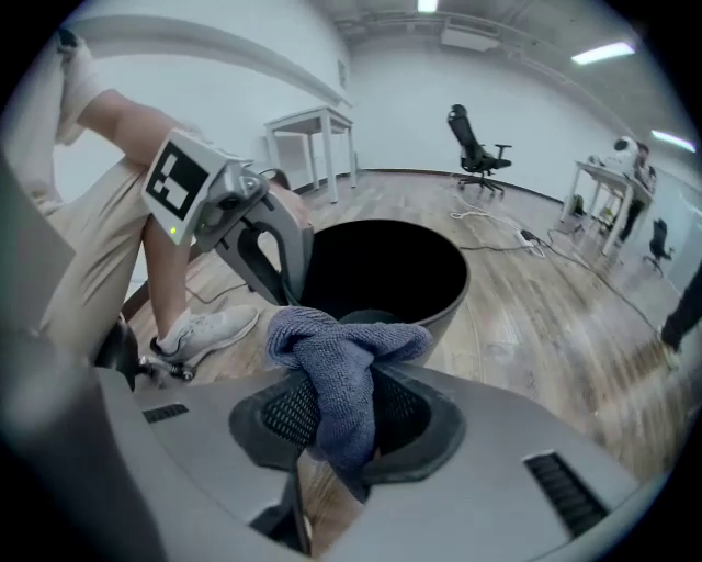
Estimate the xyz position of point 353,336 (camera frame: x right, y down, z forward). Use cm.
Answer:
(0.3, 3.1, 8.5)

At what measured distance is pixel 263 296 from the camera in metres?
0.17

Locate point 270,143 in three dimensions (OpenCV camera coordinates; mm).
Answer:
(-660, -1142, 1096)

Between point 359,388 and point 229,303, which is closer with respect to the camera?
point 359,388

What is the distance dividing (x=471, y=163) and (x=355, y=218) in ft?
5.81

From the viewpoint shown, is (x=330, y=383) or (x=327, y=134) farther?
(x=327, y=134)

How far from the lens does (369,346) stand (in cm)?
8.9

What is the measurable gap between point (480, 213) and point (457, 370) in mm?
1241

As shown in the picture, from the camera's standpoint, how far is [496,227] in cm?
81.3

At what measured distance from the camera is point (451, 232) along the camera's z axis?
771mm

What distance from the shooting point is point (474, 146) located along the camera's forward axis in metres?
1.30

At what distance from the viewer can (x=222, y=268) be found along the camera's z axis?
691mm

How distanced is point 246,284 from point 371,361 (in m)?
0.63

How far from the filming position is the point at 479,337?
0.34 m

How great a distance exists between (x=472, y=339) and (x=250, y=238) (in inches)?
18.94

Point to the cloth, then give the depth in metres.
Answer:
(340, 369), 0.076 metres

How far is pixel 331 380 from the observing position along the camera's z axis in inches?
2.95

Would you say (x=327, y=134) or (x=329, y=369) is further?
(x=327, y=134)
